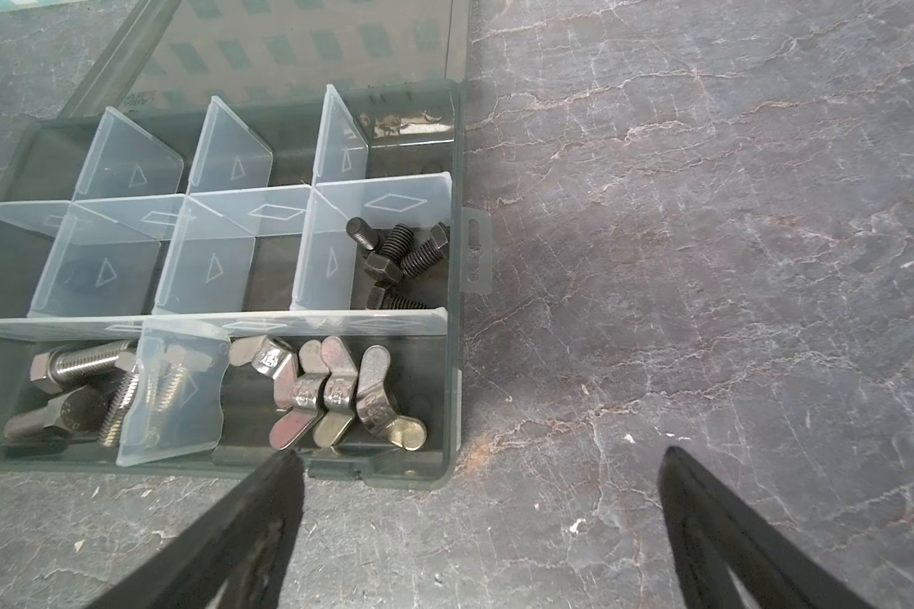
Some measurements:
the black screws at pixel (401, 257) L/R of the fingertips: Left
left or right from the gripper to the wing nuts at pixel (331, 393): Left
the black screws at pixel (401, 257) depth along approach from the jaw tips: 13.8cm
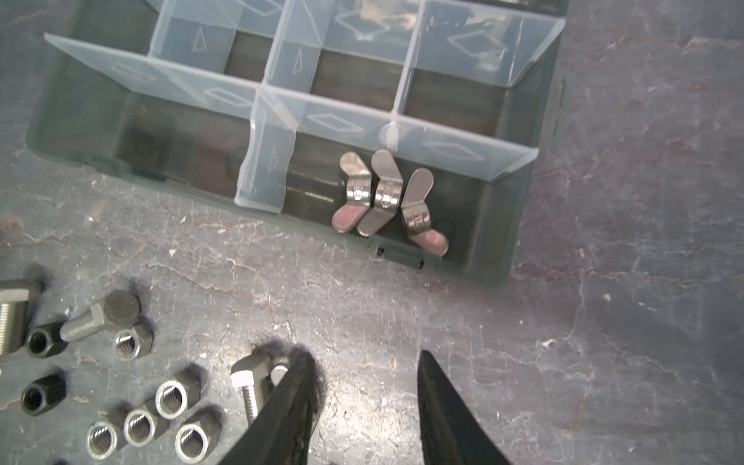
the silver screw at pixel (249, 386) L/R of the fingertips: Left
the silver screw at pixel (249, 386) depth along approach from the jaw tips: 4.3cm
